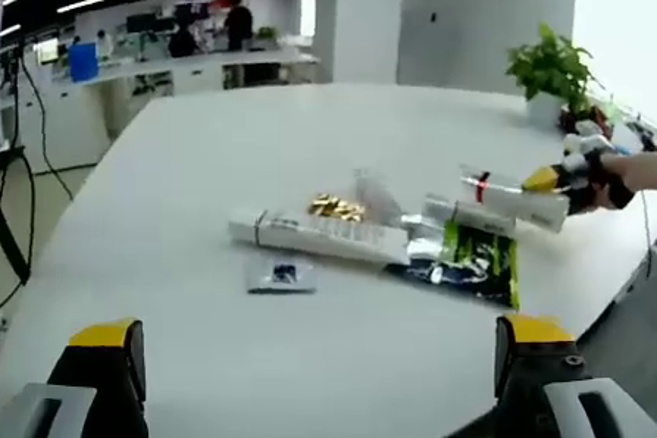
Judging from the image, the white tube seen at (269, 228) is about 18 centimetres long.
